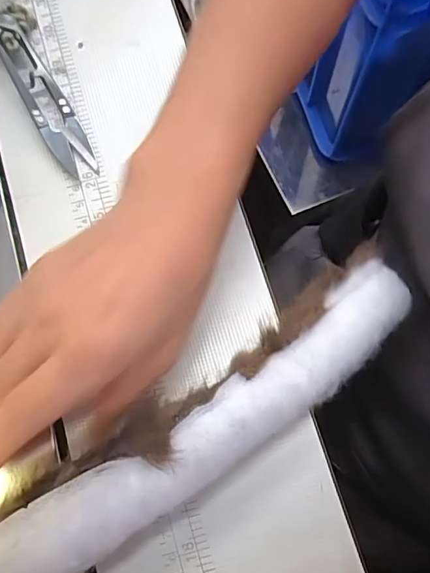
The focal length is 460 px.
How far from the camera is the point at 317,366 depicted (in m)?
0.204

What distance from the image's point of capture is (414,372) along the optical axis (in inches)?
10.03

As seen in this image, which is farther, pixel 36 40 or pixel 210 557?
pixel 36 40

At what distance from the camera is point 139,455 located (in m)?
0.181

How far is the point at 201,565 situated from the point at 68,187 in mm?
210

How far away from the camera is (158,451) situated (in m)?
0.182

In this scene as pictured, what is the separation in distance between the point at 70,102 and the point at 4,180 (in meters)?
0.059

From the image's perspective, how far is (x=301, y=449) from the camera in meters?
0.210

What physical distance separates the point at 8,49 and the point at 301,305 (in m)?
0.221

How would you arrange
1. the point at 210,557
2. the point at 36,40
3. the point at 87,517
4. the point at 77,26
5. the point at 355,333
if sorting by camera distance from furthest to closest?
the point at 77,26 > the point at 36,40 > the point at 355,333 > the point at 210,557 > the point at 87,517

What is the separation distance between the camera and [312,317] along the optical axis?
21.9cm

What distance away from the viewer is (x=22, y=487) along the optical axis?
18.2cm

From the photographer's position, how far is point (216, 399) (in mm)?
195

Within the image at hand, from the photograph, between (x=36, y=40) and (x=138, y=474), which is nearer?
(x=138, y=474)

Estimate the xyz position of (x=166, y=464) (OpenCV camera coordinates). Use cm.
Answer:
(-2.0, 7.5, 17.7)

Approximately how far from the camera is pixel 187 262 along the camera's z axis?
0.194 m

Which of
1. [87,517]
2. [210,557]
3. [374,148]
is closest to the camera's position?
[87,517]

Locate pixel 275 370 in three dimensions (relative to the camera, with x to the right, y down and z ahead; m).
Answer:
(0.026, 0.039, 0.201)

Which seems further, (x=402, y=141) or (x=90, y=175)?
(x=90, y=175)

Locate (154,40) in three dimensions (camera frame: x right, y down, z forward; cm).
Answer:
(-6.4, -23.5, 53.0)

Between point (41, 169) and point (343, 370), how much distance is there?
0.648 ft

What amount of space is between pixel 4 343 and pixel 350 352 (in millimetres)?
151

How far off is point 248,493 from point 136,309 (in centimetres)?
10.3
